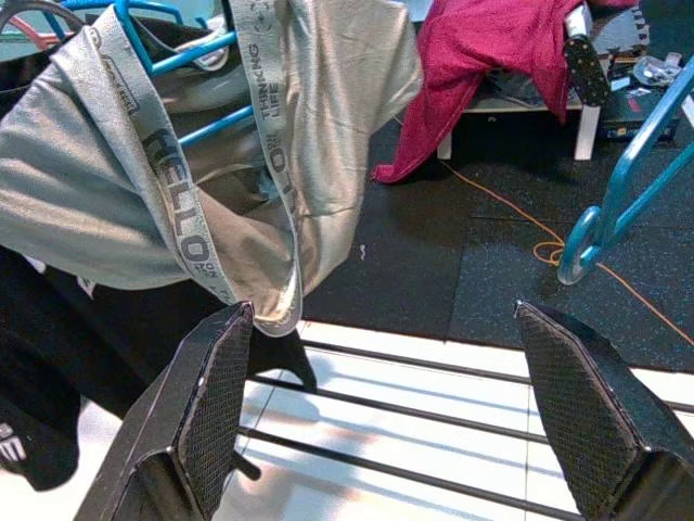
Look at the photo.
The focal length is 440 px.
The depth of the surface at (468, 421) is 82.8 cm.
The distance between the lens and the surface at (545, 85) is 110.3 cm.
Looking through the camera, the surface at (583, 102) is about 104.5 cm away.
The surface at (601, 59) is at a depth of 106.8 cm.
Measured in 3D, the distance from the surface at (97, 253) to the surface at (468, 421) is 73.5 cm.
